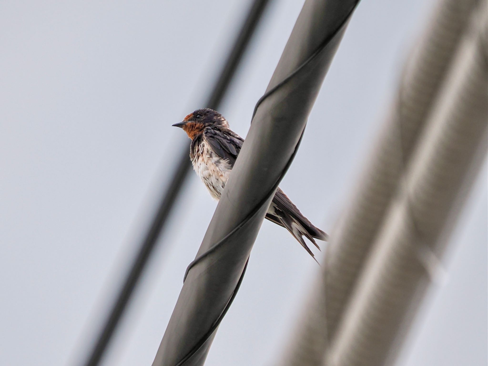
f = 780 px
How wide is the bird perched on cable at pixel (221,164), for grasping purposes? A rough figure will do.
Roughly 5 centimeters
